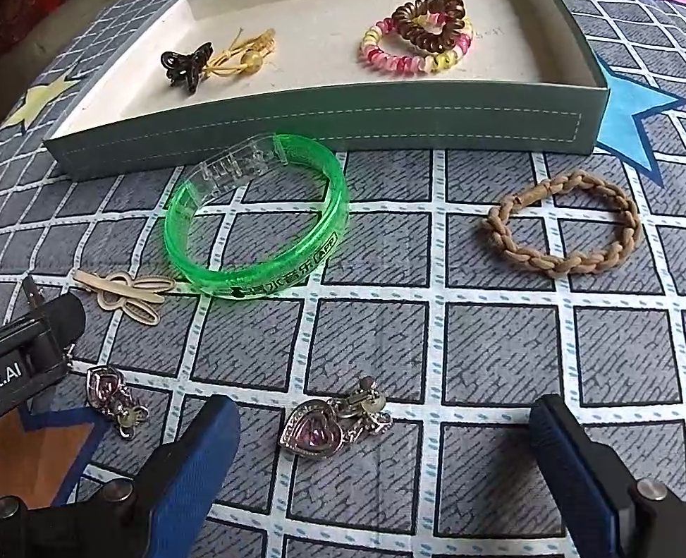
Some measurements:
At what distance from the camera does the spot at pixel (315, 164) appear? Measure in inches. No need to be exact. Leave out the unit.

7

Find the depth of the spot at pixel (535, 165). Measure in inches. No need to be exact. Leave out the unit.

6

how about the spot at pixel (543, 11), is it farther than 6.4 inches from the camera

Yes

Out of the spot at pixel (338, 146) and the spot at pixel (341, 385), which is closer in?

spot at pixel (341, 385)

